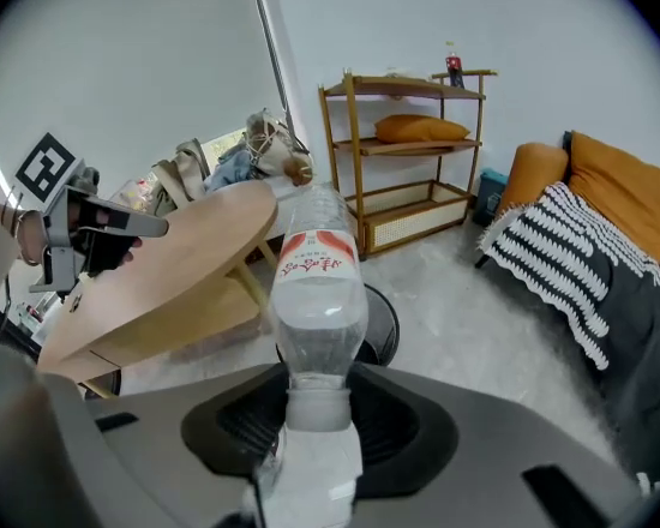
Prompt: Which of the point at 166,243 or the point at 174,179 is the shorter distance from the camera?
Response: Checking the point at 166,243 against the point at 174,179, the one with less depth is the point at 166,243.

Prompt: Find a wooden shelf. Give the pixel, then the depth in centimeters.
Response: 411,153, 56.5cm

Prompt: Locate a bottle and estimate the distance from the camera (centimeters).
Response: 317,319, 9.5cm

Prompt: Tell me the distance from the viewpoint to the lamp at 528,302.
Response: I don't see the lamp anywhere in the frame.

Prompt: Need depth of the point at 237,309 from the camera.
Response: The z-distance from the camera to the point at 237,309 is 26.4cm.

